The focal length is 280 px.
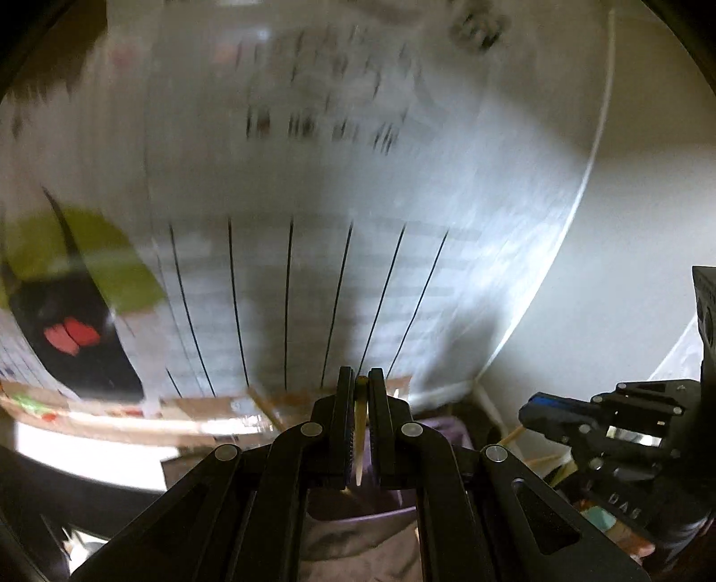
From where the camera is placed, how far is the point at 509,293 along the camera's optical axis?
0.297m

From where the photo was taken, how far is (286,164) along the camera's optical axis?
5.61 inches

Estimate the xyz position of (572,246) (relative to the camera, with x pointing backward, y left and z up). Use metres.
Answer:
(-0.251, -0.255, 0.066)

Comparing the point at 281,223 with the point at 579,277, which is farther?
the point at 579,277

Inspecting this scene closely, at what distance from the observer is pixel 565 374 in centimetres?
26.4

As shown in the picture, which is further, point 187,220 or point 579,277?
point 579,277

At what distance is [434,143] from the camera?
0.158 metres

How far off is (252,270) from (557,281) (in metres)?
0.337

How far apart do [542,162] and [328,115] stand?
195mm

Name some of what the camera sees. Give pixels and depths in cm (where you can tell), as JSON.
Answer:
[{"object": "purple cloth", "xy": [358, 537], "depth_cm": 24.4}, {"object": "blurred poster", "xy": [313, 179], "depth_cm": 15.4}, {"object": "white wall", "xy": [604, 268]}]

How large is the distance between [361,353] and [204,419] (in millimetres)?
212

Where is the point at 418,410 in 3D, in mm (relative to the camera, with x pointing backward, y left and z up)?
(-391, -90, -165)

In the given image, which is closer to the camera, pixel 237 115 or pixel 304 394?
pixel 237 115

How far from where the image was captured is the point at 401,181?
171mm

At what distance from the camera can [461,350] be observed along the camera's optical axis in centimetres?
34.1

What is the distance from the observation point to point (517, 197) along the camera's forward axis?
0.680 ft

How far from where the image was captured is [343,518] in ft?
0.637

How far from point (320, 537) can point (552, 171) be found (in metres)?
0.472
